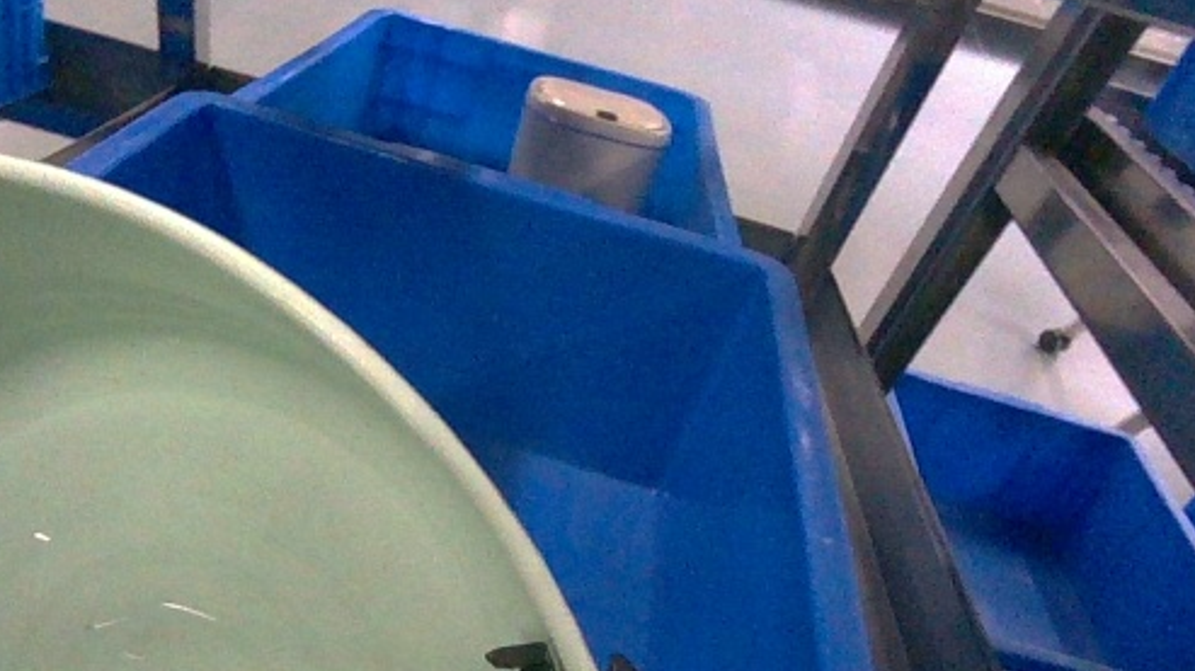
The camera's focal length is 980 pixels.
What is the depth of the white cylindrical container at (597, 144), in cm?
87.0
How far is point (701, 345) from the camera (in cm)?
57.1
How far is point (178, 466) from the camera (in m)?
0.107
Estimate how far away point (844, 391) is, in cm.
79.9
